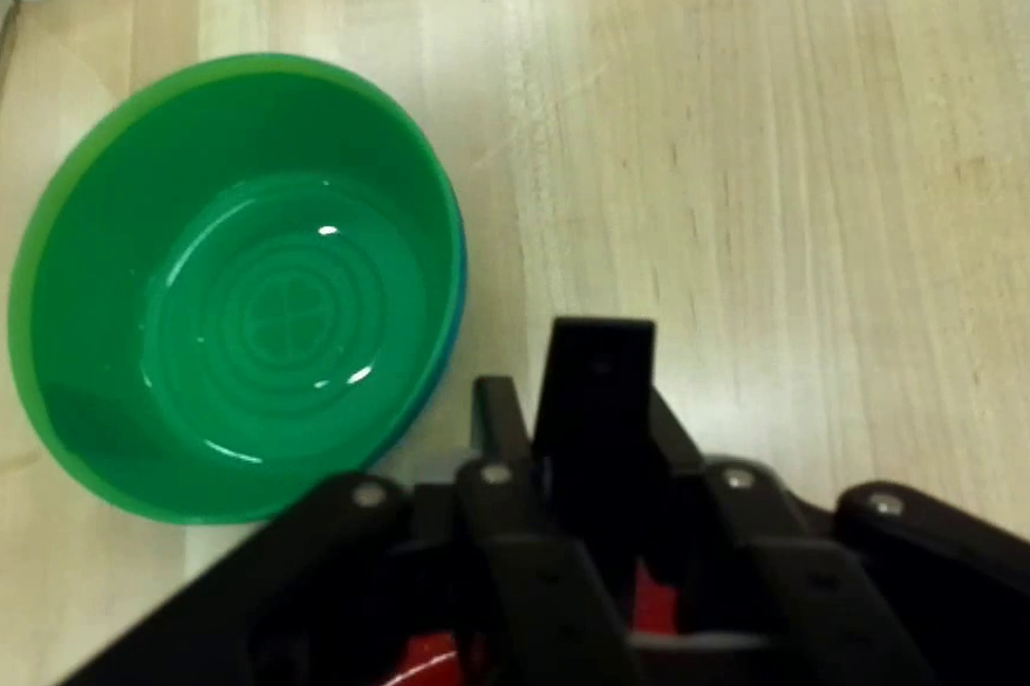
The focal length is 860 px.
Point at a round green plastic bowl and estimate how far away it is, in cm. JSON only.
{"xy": [240, 269], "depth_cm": 26.1}
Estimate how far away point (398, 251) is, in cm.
25.1
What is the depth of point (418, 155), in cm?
21.1
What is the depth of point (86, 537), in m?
0.27
